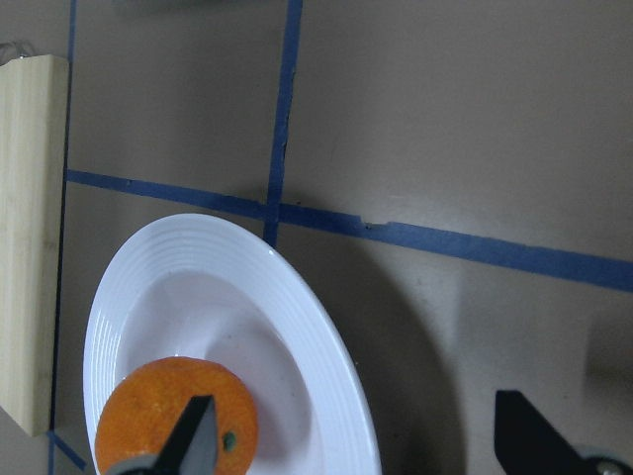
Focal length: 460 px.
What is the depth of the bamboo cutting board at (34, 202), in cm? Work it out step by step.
Physical size ≈ 32.9 cm
Edge pixels: (34, 56), (34, 434)
Size in pixels = 434 − 56 = 378 px
Distance = focal length × physical size / size in pixels = 460 × 32.9 / 378 = 40.0 cm
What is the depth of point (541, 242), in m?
0.17
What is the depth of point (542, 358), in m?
0.17
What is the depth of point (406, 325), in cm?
19.8
